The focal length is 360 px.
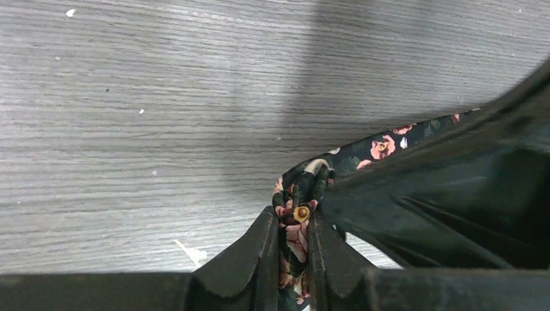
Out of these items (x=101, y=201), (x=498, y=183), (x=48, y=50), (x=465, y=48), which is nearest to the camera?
(x=498, y=183)

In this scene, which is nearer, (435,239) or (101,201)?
(435,239)

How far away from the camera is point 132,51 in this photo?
0.518 ft

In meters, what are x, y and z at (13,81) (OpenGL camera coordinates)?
(-0.103, 0.029, -0.149)

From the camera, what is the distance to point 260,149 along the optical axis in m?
0.190

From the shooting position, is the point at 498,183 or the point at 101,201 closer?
the point at 498,183

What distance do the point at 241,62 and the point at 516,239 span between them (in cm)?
13.2

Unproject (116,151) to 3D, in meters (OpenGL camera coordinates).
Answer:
(-0.072, 0.002, -0.169)

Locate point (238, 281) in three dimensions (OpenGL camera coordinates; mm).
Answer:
(-7, -26, -73)

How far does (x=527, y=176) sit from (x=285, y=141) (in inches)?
4.66

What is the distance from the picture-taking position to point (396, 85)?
7.97 inches

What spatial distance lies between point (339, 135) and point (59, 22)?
5.44 inches

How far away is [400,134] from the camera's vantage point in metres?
0.202

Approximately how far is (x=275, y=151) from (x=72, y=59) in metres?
0.099

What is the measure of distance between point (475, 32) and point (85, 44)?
0.205 metres

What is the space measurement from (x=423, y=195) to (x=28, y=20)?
15.9 centimetres

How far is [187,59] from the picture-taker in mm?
166

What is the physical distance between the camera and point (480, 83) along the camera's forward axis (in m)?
0.221

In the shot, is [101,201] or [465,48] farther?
[465,48]

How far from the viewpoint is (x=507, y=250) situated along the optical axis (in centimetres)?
10.4

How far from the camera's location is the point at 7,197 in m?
0.161

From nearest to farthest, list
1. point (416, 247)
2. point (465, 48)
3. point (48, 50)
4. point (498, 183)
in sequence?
point (498, 183) → point (416, 247) → point (48, 50) → point (465, 48)

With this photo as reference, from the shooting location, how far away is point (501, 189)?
0.100 metres
